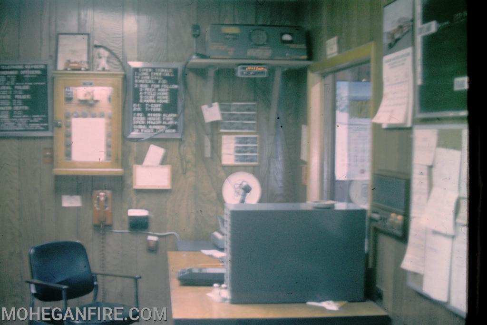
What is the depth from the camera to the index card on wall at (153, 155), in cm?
346.3
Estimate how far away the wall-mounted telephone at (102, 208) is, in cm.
342.4
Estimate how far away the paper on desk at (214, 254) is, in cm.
301.0
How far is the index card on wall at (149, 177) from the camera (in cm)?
346.7
